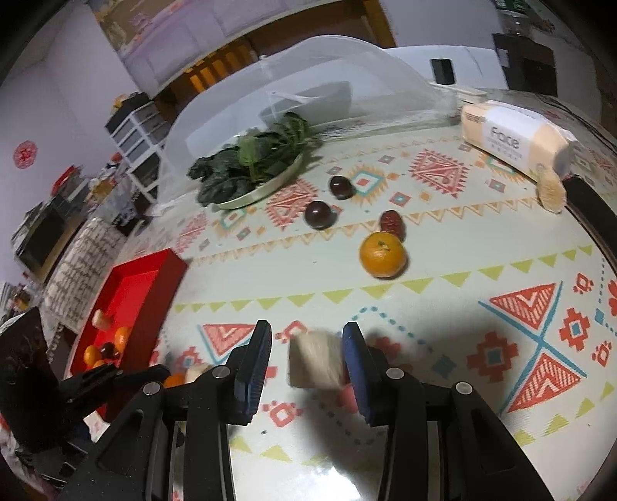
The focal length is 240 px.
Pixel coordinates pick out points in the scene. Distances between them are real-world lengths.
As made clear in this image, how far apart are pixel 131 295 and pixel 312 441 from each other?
0.365m

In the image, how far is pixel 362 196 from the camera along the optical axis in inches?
9.53

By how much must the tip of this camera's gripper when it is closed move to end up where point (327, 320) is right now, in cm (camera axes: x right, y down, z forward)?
(1.5, 0.3, 4.1)

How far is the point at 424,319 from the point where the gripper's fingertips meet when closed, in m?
0.079

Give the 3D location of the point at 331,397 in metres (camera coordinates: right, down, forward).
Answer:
(0.017, 0.084, 0.133)

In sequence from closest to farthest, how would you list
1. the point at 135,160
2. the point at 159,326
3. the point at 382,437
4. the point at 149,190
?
1. the point at 382,437
2. the point at 159,326
3. the point at 135,160
4. the point at 149,190

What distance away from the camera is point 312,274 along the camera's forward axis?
20.3 cm

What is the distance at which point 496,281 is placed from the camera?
0.130m

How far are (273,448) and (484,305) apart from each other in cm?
17.2

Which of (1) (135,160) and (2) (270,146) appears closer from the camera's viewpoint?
(2) (270,146)

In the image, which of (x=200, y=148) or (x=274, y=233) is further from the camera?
(x=200, y=148)

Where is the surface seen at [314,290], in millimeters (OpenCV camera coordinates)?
(8, 20, 192)

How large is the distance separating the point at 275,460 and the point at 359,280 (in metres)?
0.147

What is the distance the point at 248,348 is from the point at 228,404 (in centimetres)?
2.8

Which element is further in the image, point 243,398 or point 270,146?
point 270,146

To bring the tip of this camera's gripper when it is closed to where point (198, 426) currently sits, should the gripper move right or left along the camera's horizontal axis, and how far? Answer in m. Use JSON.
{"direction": "left", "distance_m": 0.032}

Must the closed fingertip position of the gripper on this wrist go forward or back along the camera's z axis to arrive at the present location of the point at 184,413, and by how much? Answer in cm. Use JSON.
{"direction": "back", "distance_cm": 6.5}

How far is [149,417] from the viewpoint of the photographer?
51mm

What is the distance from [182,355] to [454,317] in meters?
0.239

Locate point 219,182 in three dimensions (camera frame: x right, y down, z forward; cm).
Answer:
(-12.1, -11.9, 30.6)

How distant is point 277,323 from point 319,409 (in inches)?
3.07

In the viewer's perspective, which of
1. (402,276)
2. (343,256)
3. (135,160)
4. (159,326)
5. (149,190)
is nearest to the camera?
(402,276)

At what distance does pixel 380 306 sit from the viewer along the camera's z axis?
160 mm

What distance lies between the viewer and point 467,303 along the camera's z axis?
132 millimetres

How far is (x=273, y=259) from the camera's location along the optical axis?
234mm

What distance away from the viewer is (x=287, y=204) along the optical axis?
288mm

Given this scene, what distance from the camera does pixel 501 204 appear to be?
0.531 ft
